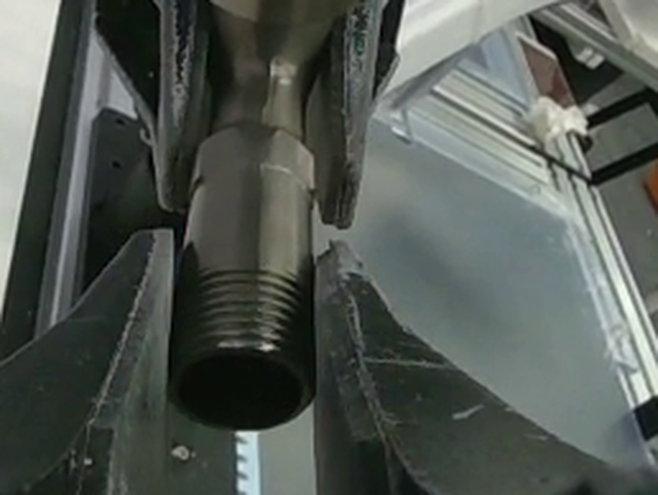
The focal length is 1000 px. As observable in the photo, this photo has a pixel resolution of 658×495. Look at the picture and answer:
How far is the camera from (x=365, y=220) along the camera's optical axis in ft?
2.505

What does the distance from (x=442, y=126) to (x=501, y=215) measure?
0.101 metres

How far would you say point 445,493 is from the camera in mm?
63

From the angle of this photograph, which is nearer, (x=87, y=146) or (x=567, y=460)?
(x=567, y=460)

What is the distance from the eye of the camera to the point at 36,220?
1.795 feet

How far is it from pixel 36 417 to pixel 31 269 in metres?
0.463

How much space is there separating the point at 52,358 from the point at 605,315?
0.871m

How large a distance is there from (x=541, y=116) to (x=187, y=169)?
0.941 metres

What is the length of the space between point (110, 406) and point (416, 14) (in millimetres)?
441

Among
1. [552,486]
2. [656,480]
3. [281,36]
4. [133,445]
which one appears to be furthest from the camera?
[281,36]

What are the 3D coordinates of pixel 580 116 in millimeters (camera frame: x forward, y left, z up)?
(1078, -265, 141)

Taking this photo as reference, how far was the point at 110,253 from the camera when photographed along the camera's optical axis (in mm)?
545

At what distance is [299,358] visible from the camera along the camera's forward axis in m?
0.133

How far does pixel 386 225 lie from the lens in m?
0.781

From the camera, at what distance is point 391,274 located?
29.26 inches

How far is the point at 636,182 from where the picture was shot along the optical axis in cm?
341.4

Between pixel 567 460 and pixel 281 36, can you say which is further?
pixel 281 36

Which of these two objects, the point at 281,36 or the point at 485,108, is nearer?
the point at 281,36

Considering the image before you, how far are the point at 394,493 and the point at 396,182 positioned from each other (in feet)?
2.521

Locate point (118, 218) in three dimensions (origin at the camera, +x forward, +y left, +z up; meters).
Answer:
(0.553, 0.118, 0.017)

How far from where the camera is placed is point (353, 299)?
0.117 metres

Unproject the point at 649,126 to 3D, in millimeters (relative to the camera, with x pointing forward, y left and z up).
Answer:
(1902, -592, 229)

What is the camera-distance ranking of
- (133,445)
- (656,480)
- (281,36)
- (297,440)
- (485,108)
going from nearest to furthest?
1. (656,480)
2. (133,445)
3. (281,36)
4. (297,440)
5. (485,108)
